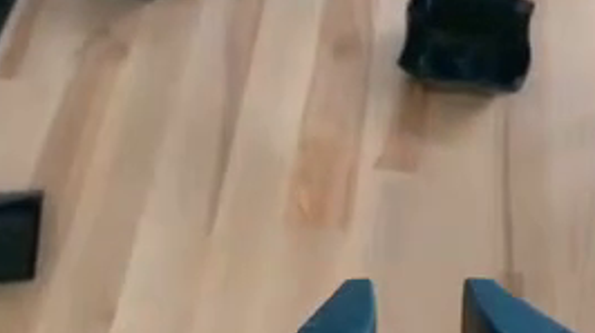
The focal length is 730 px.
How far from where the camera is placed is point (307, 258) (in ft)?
1.50

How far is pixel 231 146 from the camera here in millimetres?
502

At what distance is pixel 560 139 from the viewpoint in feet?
1.62

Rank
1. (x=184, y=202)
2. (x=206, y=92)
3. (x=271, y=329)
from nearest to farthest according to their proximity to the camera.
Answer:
(x=271, y=329)
(x=184, y=202)
(x=206, y=92)

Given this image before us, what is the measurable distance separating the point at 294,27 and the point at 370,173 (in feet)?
0.45

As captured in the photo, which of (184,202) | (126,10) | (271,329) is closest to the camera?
(271,329)

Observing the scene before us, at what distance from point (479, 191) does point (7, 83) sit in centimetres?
33.8

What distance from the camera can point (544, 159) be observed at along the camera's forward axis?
1.596ft

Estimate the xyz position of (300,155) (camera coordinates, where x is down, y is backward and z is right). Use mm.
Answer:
(-7, -496, 3)

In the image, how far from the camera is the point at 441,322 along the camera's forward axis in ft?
1.41

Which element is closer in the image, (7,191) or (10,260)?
(10,260)

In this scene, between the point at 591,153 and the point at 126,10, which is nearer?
the point at 591,153

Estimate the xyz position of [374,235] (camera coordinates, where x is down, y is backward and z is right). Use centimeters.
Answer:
(4.4, -46.3, 5.0)

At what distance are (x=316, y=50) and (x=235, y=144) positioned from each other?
9.8 cm

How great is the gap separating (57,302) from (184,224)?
88 mm

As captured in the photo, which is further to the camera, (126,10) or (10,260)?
(126,10)

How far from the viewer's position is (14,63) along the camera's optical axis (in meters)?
0.55

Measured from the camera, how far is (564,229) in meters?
0.46

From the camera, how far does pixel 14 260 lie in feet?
1.50

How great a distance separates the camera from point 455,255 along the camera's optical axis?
45.3cm

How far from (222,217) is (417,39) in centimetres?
18.1

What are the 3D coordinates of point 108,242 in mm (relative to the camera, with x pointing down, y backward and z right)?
(48, -468, -117)

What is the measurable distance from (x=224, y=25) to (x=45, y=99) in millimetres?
138
